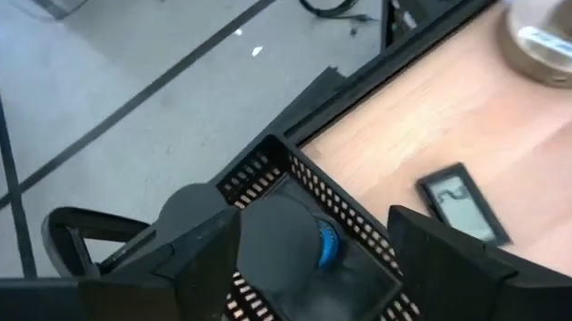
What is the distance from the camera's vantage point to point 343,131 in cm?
26.0

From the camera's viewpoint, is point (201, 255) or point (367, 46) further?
point (367, 46)

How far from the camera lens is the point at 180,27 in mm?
1628

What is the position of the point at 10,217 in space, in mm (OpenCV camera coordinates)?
(-1431, 297, 1517)

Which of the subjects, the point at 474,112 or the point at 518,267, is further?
the point at 474,112

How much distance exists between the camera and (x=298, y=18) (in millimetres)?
1409

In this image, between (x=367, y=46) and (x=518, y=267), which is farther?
(x=367, y=46)

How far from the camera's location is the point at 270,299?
0.230 meters

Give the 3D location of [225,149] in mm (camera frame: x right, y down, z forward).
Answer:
(-264, -49, 1290)

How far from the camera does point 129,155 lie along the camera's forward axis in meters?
1.433

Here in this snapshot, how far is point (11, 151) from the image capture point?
1.690m

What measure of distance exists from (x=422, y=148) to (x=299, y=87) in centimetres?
109.3

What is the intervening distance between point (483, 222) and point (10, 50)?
284.3 cm

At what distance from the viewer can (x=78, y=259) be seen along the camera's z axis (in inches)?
10.13

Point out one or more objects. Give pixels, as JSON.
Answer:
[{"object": "black mesh basket", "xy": [264, 174]}]

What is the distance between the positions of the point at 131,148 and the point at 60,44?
107.4 cm

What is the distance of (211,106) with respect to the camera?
1.387 m

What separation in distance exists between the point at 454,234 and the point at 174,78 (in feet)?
5.316
